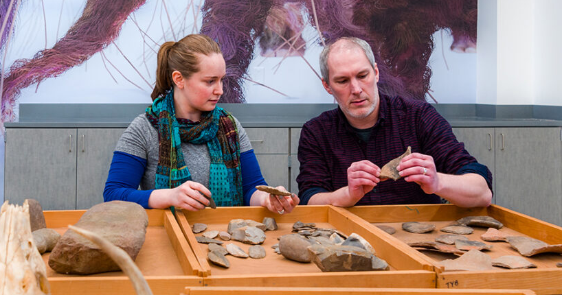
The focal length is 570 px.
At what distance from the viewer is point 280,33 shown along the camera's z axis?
3835 mm

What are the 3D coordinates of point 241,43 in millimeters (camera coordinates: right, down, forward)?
(-263, -693, 3778)

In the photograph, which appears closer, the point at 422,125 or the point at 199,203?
the point at 199,203

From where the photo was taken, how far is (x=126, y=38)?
3712mm

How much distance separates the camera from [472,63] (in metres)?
4.07

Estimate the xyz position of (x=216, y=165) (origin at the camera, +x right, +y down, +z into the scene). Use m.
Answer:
(-0.23, 0.07, 2.05)

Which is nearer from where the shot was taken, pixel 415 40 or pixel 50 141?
pixel 50 141

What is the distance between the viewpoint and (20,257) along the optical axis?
0.69 metres

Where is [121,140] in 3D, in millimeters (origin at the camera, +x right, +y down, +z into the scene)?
(-557, -25, 1979)

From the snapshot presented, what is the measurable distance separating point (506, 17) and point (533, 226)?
2.79 meters

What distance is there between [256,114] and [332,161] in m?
1.84

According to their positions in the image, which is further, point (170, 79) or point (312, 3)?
point (312, 3)

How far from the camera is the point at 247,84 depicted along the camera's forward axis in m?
3.83

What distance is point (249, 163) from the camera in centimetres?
215

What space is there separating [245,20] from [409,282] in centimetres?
302

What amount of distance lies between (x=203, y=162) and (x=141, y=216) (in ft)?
2.68

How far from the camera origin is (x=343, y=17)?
3.88m

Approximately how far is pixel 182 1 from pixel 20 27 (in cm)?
104

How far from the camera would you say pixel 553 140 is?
3.54 meters

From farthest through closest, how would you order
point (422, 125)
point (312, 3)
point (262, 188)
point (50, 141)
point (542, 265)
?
point (312, 3) → point (50, 141) → point (422, 125) → point (262, 188) → point (542, 265)

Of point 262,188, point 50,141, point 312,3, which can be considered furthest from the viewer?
point 312,3

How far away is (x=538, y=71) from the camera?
151 inches

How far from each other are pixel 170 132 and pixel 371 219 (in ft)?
2.59
